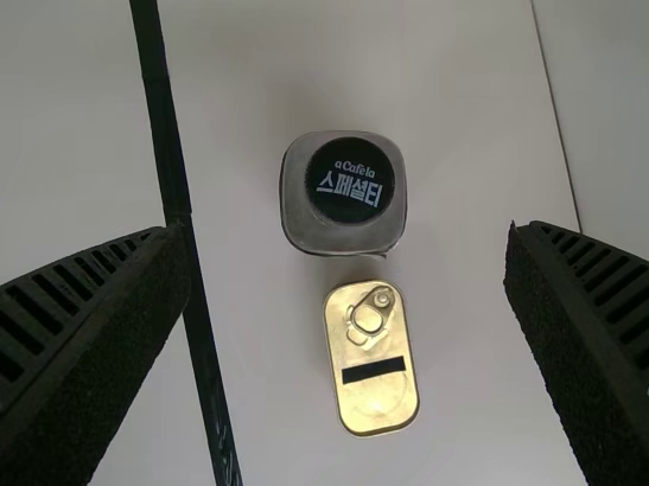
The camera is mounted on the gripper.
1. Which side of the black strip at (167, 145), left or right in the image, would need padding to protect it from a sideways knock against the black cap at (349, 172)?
Right.
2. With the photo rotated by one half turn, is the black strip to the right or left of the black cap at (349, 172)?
Right.
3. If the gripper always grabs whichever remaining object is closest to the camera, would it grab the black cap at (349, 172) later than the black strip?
No.
